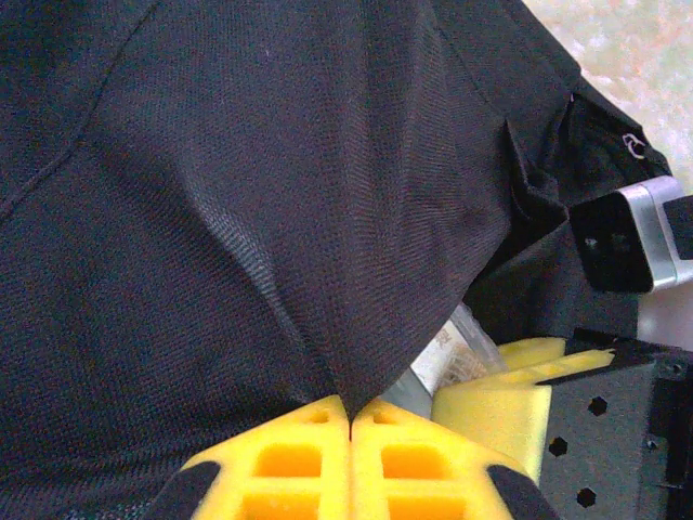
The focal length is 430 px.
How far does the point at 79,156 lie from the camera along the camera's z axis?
0.120 meters

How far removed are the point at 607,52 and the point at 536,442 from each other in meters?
0.337

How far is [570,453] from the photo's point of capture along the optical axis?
12.6 centimetres

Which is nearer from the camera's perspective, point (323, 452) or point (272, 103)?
point (323, 452)

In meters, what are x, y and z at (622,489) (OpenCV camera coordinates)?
(0.083, 0.069, 0.127)

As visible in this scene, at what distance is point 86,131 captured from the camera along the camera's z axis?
12.1cm

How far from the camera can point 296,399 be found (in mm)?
112

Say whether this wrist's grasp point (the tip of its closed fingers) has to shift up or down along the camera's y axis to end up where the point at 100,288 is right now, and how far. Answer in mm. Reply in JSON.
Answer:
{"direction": "up", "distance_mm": 22}

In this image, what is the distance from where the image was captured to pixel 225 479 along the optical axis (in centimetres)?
6.0

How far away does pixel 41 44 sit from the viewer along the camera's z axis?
0.123 meters

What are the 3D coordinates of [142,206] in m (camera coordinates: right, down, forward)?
(-0.057, -0.015, 0.117)

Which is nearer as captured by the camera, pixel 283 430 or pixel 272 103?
pixel 283 430

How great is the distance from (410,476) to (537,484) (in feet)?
0.250

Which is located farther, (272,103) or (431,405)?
(431,405)

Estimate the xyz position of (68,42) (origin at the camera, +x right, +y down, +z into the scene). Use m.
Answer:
(-0.082, -0.064, 0.124)

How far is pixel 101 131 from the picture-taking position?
119mm

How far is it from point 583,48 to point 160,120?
1.104ft

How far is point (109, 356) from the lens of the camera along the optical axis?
10.9cm

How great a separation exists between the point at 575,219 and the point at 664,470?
98mm

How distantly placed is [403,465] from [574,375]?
0.086 m

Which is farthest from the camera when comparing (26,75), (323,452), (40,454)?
(26,75)

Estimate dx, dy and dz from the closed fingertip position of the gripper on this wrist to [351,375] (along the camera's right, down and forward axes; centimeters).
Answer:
(0.0, -0.5, -0.4)

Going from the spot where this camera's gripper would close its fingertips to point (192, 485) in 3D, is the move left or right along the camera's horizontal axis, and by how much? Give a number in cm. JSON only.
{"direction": "left", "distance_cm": 2.3}

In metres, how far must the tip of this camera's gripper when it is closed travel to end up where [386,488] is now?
0.037

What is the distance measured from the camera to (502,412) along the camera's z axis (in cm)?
13.2

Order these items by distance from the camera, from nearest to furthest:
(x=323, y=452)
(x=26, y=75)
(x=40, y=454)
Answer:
(x=323, y=452) → (x=40, y=454) → (x=26, y=75)
